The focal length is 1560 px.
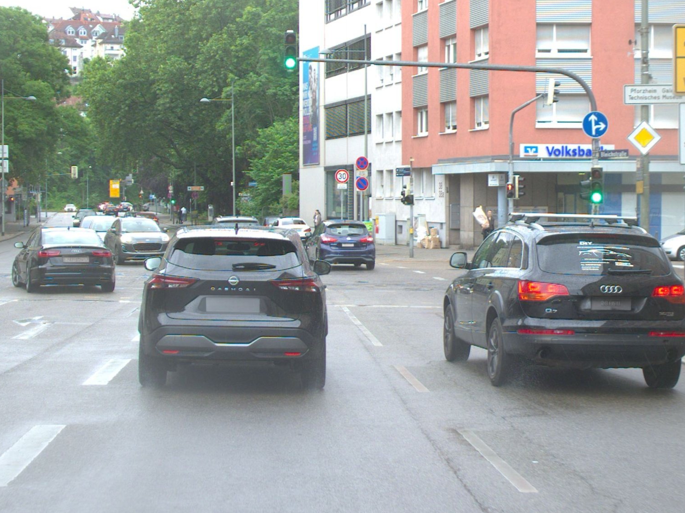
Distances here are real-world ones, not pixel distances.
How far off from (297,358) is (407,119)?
6094 centimetres

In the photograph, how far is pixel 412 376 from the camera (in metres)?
17.0

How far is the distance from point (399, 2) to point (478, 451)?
217ft

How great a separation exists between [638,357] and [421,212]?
58.1 meters

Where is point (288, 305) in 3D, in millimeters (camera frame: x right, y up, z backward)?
(-494, -444, -14253)

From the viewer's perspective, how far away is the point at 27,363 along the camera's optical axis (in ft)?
58.2

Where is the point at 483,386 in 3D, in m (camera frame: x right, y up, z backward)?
(1.48, -1.36, -16.31)

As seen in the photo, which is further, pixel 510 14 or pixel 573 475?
pixel 510 14

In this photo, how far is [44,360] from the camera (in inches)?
718

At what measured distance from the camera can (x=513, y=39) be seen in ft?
198

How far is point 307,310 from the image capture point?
14.2 meters

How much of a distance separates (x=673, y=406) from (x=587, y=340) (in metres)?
1.06

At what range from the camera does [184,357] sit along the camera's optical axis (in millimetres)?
14190

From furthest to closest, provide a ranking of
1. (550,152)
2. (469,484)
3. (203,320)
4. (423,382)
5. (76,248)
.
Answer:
1. (550,152)
2. (76,248)
3. (423,382)
4. (203,320)
5. (469,484)

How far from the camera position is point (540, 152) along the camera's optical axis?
59.7 m

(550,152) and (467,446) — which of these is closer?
(467,446)

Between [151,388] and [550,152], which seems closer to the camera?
[151,388]

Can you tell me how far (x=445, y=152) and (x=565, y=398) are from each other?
5288 centimetres

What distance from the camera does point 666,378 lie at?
1610 centimetres

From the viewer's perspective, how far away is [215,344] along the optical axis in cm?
1413

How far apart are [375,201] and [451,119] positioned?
5581mm

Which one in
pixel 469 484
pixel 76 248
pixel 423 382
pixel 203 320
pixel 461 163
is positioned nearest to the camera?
pixel 469 484

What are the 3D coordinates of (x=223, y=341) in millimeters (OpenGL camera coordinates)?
(-1074, -763, -14071)
